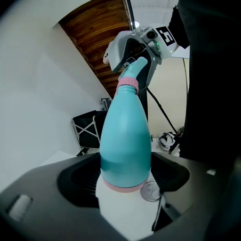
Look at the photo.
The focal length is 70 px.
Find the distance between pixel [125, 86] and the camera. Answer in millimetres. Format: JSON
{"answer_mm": 76}
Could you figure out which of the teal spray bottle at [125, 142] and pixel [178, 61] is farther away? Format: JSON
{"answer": "pixel [178, 61]"}
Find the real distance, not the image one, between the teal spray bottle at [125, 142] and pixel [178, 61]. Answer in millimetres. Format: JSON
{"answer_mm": 1801}
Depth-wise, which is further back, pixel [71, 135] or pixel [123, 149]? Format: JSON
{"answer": "pixel [71, 135]"}
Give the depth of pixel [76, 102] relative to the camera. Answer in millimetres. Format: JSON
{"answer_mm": 1283}
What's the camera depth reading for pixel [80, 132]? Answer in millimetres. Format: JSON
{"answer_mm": 1158}
